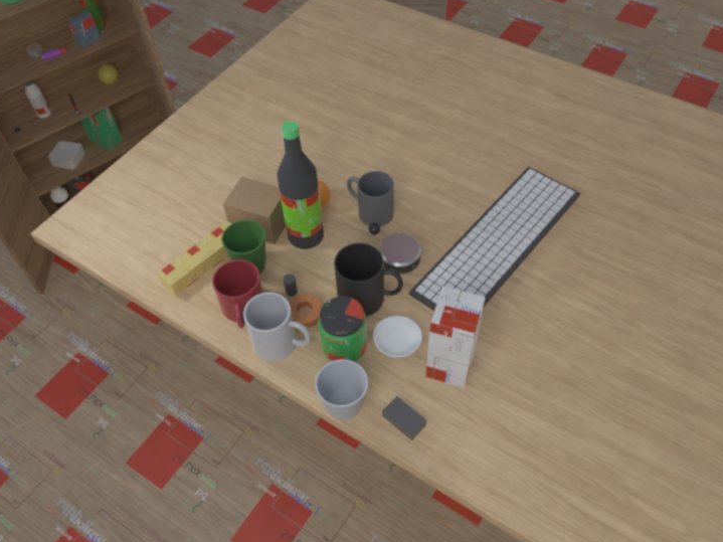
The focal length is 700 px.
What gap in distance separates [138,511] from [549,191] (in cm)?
138.1

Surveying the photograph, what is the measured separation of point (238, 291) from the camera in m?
1.377

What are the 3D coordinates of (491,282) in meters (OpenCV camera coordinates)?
(0.252, 0.021, 1.356)

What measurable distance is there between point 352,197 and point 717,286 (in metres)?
0.754

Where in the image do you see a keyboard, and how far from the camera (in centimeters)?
[499, 239], 141.8 centimeters

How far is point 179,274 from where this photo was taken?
136.5 cm

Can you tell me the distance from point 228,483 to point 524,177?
1.166 metres

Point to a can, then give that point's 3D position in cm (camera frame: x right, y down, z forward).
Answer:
(400, 252), at (7.8, -3.6, 138.3)

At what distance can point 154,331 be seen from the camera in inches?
89.09

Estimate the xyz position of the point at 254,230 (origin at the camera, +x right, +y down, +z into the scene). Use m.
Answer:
(-0.212, -0.080, 1.382)

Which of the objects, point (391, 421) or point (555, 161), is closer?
point (391, 421)

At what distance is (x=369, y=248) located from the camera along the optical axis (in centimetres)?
130.2

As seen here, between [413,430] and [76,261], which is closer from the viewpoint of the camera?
[413,430]

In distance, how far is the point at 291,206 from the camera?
1.339m

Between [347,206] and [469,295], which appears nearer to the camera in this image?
[469,295]

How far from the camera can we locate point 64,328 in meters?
2.280

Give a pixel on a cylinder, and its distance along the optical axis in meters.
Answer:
[290, 285], 1.338 meters

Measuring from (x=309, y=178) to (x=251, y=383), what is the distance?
40.18 inches

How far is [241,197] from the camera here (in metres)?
1.414

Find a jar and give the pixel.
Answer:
(343, 329)

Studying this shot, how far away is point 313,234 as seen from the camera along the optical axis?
141.2cm
